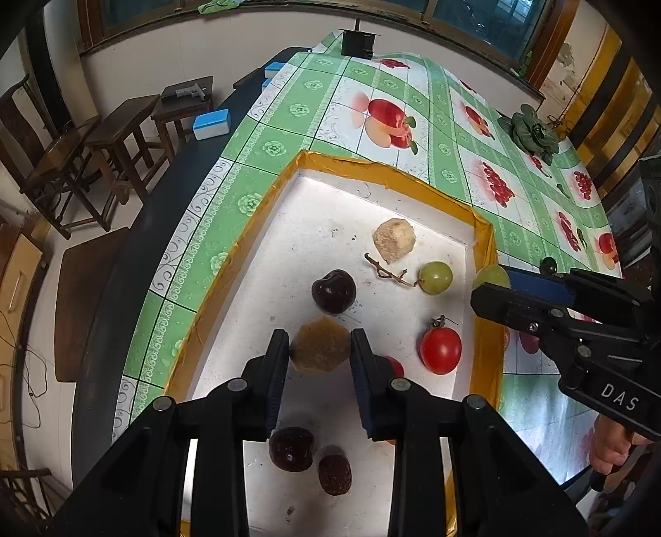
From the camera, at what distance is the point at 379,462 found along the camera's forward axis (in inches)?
5.34

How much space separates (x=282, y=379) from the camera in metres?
0.10

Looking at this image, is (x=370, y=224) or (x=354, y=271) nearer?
(x=354, y=271)

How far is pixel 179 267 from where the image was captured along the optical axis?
0.16m

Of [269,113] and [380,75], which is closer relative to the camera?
[269,113]

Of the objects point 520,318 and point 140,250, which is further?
point 140,250

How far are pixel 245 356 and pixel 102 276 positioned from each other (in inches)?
20.44

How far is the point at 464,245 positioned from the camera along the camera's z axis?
22.4 cm

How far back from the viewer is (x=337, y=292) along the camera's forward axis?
161mm

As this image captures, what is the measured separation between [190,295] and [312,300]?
8.6 centimetres

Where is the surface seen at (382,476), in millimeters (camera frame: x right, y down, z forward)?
(45, 143, 130)

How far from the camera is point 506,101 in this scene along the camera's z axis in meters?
0.86

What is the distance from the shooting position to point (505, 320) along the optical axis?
0.10 m

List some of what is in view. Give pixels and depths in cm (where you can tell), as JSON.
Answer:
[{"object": "cherry tomato", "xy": [440, 350], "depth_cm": 15.2}, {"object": "white foam tray", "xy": [331, 207], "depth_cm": 21.5}, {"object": "tan banana slice", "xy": [320, 346], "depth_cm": 11.0}, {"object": "black box", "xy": [358, 43]}, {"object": "dark cherry", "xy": [334, 291], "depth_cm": 16.1}, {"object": "green leafy vegetable", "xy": [531, 132]}]

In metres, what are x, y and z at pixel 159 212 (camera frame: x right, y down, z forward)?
(-0.148, -0.054, 0.200)

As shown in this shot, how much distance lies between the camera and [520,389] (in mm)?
168

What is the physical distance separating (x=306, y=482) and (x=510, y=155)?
0.58m

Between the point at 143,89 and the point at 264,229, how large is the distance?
1660mm
